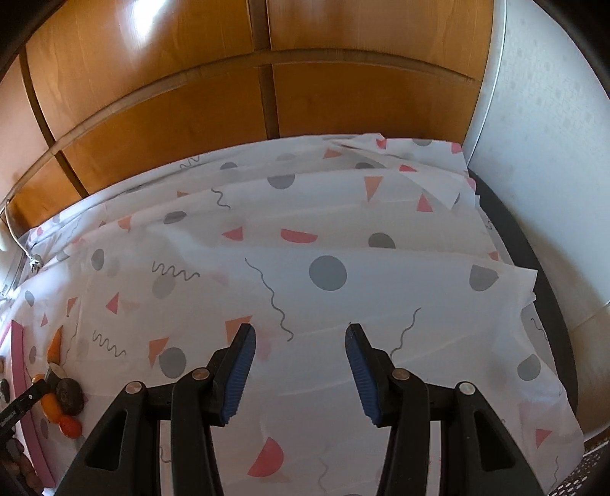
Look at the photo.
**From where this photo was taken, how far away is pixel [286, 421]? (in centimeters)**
15.3 cm

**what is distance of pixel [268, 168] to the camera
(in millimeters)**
305 mm

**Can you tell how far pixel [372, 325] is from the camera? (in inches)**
7.4 in

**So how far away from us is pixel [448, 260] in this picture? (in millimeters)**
166 mm

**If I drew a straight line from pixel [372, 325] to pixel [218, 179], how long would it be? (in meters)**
0.267 m

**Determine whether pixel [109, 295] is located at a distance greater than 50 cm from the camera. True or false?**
false

